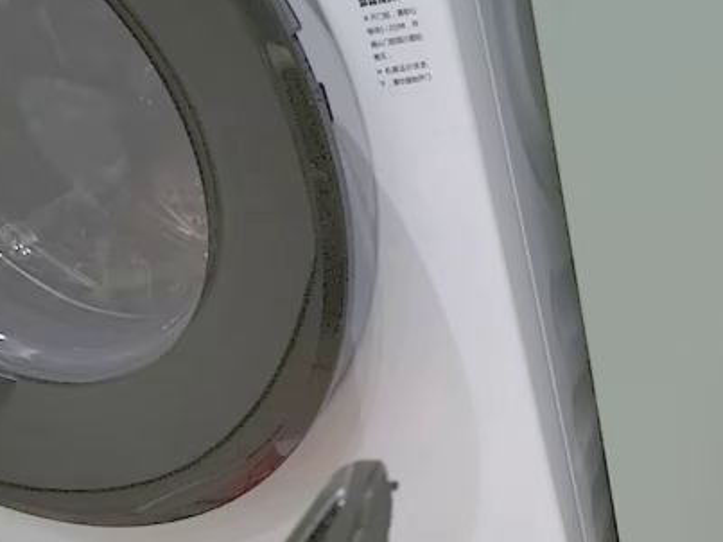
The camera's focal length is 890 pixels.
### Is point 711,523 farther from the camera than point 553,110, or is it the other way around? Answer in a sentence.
Measured from the camera, the farther of point 711,523 and point 553,110 is point 711,523.

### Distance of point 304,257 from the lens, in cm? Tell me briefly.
The camera is separated from point 304,257 by 51.2 cm.

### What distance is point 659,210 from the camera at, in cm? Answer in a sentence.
From the viewpoint of this photo, point 659,210 is 48.7 cm away.

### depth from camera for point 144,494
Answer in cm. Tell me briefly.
The distance from the camera to point 144,494 is 63.8 cm.

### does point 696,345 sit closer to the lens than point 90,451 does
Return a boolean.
True

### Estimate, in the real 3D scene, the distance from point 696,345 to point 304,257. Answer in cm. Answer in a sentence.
The vector from point 696,345 to point 304,257 has a length of 24.2 cm.

